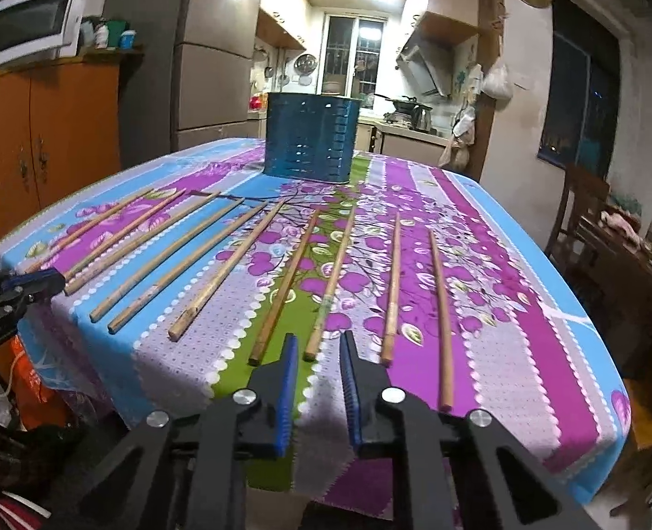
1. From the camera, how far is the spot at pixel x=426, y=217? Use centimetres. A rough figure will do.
37 centimetres or so.
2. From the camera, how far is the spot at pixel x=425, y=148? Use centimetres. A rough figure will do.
163 centimetres or so.
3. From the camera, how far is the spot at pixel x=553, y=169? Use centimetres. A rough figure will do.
128 centimetres or so.
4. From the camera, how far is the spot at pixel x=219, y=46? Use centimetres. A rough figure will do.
88 centimetres or so.
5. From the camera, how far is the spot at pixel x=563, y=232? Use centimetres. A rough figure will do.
138 centimetres or so.
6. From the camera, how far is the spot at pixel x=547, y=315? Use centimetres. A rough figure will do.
21 centimetres or so.
